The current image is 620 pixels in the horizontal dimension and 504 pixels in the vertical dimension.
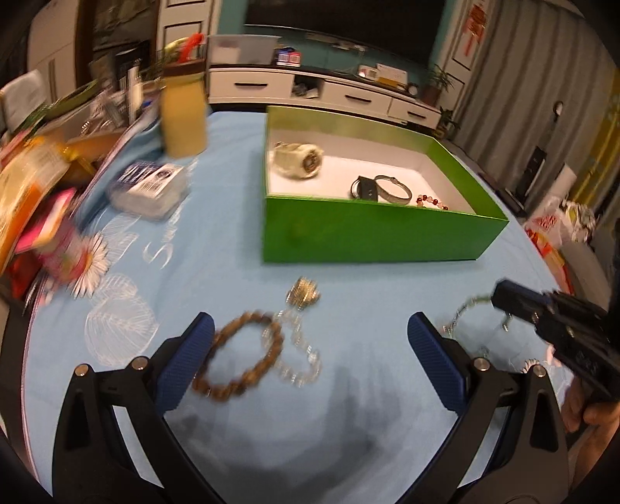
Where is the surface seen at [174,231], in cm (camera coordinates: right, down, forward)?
(-13.1, -1.4, 20.4)

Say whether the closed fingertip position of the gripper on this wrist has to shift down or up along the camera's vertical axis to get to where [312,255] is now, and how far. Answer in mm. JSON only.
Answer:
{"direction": "up", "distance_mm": 26}

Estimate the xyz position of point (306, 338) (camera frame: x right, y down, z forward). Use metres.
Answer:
(-0.003, 0.068, 0.164)

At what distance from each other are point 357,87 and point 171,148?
174.6 centimetres

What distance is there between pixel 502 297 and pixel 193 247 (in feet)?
0.83

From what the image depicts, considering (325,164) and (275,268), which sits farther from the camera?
(325,164)

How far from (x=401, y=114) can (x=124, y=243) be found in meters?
2.19

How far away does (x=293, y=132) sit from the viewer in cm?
30.7

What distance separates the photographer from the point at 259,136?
1.184 ft

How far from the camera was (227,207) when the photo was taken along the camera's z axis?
237 millimetres

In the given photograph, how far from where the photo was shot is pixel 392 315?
190 millimetres

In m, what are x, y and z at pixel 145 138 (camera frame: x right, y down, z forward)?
(-0.210, -0.137, 0.227)

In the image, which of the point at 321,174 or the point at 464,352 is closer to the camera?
the point at 464,352

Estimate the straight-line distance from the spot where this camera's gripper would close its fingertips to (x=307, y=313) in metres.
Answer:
0.05

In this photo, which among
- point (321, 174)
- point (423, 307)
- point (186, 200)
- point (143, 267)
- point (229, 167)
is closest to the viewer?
point (143, 267)

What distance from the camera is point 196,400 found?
0.12 meters

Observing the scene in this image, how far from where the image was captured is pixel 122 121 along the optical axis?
0.734 feet

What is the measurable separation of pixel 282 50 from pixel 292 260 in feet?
5.88

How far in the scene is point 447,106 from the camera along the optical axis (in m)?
1.98

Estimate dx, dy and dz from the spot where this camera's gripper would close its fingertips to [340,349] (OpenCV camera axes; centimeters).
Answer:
(2.3, 4.1, 3.3)

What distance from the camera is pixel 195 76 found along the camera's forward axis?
22.1 cm

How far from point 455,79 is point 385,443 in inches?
114.98

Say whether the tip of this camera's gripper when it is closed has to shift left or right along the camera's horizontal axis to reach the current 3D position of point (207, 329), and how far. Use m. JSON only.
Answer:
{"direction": "left", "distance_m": 0.048}

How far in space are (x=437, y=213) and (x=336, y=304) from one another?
11.4 cm

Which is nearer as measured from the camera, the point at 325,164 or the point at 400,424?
the point at 400,424

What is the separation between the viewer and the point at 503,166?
1.68 meters

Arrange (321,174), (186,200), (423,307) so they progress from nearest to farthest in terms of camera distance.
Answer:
(423,307)
(186,200)
(321,174)
